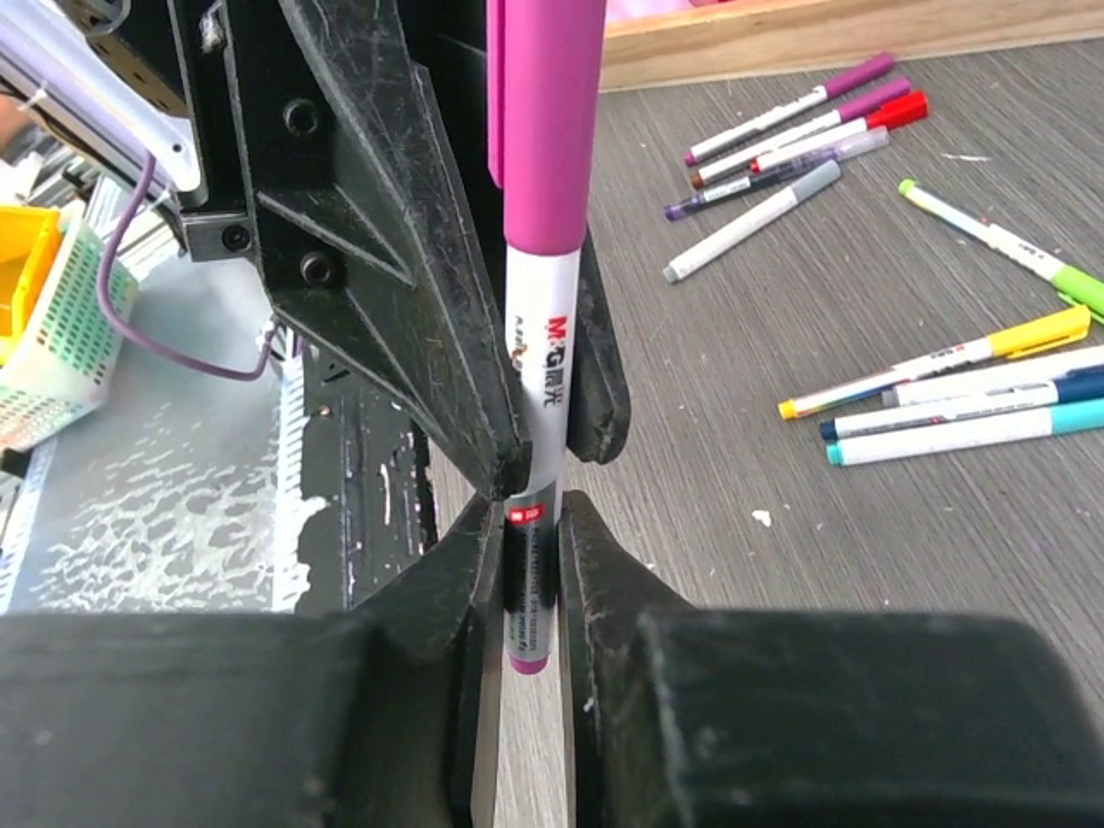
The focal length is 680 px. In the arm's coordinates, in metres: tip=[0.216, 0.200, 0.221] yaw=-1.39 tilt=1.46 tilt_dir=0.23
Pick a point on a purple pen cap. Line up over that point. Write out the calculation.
Purple pen cap: at (880, 64)
Spot straight below the gripper: (532, 502)
Error right in the picture ≈ 0.159 m
Error up in the picture ≈ 0.361 m
Picture right, in the arm's axes = (cos(yaw), sin(yaw)) = (cos(-1.39), sin(-1.39)) = (0.180, -0.984)
Picture up, in the arm's axes = (-sin(yaw), cos(yaw)) = (0.984, 0.180)
Move = error right × picture right + error up × picture up = 0.159 × (0.180, -0.984) + 0.361 × (0.984, 0.180) = (0.384, -0.091) m
Goal = tip + move = (0.216, 0.200) + (0.384, -0.091) = (0.600, 0.109) m
Length of the move = √(0.384² + (-0.091)²) = 0.395 m
Lined up before the move (within 0.02 m)? 0.395 ≥ 0.02, so no
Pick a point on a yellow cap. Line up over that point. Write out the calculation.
Yellow cap: at (1060, 328)
Spot straight below the gripper: (532, 502)
Error right in the picture ≈ 0.176 m
Error up in the picture ≈ 0.136 m
Picture right, in the arm's axes = (cos(yaw), sin(yaw)) = (cos(-1.39), sin(-1.39)) = (0.180, -0.984)
Picture up, in the arm's axes = (-sin(yaw), cos(yaw)) = (0.984, 0.180)
Move = error right × picture right + error up × picture up = 0.176 × (0.180, -0.984) + 0.136 × (0.984, 0.180) = (0.166, -0.149) m
Goal = tip + move = (0.216, 0.200) + (0.166, -0.149) = (0.382, 0.051) m
Length of the move = √(0.166² + (-0.149)²) = 0.223 m
Lined up before the move (within 0.02 m)? 0.223 ≥ 0.02, so no
